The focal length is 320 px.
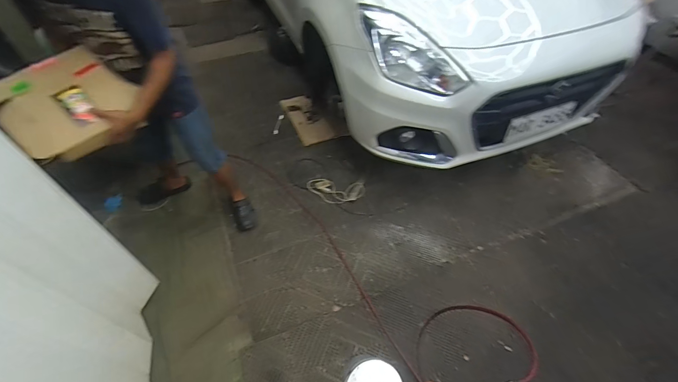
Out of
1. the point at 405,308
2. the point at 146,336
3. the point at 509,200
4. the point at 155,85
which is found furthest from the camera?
the point at 509,200

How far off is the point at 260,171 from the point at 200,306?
2.761ft

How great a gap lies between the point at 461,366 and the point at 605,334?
2.256ft

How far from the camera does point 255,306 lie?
1.530m

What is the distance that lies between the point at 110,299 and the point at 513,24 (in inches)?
89.70

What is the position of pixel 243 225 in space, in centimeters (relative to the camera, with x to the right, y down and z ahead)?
(-51.3, 18.7, 172.7)

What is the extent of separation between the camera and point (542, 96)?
4.627 ft

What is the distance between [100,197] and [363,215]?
1.571 m

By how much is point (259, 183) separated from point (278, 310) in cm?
77.2

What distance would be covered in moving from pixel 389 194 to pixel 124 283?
142.6cm

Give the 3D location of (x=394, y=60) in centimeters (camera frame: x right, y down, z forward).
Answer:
(24.8, -58.1, 144.3)

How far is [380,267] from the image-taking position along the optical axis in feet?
5.518

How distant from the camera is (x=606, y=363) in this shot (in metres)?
1.396

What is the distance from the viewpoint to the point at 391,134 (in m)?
1.551

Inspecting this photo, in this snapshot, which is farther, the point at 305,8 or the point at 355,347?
the point at 305,8

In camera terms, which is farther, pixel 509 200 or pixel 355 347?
pixel 509 200

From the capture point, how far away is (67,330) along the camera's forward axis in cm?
92.6

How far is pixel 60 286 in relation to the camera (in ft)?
3.044

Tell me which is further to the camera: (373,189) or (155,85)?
(373,189)

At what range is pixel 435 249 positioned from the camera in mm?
1731

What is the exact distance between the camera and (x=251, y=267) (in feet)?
5.376

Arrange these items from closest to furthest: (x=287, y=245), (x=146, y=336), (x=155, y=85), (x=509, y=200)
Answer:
(x=155, y=85) < (x=146, y=336) < (x=287, y=245) < (x=509, y=200)

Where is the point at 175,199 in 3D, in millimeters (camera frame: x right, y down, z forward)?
(-953, 50, 1877)
